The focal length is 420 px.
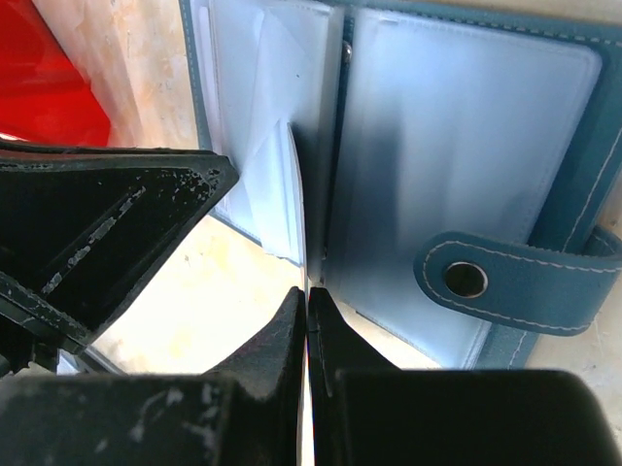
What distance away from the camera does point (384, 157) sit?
0.13 m

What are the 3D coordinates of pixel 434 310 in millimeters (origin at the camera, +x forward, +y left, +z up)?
(137, -41, -25)

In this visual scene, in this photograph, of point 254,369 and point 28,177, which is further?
point 28,177

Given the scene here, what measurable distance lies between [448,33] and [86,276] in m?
0.14

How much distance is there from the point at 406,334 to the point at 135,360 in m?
0.33

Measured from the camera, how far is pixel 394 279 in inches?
5.60

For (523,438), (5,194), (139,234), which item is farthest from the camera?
(139,234)

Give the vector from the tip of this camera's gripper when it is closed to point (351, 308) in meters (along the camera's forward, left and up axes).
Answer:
(0.020, -0.016, -0.009)

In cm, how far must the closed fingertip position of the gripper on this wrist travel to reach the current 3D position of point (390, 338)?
3.7

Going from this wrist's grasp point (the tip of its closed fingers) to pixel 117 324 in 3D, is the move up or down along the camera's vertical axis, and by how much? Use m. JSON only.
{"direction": "down", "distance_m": 0.067}

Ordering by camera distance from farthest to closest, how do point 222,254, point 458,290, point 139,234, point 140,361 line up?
1. point 140,361
2. point 222,254
3. point 139,234
4. point 458,290

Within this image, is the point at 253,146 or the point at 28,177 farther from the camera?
the point at 253,146

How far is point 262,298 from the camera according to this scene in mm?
212

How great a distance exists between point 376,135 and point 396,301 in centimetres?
5.8

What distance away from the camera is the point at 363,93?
0.12m

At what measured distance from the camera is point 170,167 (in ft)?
0.51

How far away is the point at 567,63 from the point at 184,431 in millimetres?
98

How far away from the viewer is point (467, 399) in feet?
0.11

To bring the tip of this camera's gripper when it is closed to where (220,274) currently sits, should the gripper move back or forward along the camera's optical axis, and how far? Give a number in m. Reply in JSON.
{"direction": "forward", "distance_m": 0.085}

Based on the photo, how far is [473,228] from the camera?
4.52 inches

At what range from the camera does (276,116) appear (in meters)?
0.15

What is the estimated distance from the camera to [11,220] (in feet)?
0.42

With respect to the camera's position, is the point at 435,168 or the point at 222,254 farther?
the point at 222,254

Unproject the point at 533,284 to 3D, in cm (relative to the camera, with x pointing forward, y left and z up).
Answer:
(9.0, -4.8, -1.1)

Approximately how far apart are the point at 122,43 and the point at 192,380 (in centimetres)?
23.4

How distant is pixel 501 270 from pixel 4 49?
29.2 centimetres

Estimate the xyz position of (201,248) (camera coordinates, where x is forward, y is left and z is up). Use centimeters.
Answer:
(23.8, 6.1, -0.8)
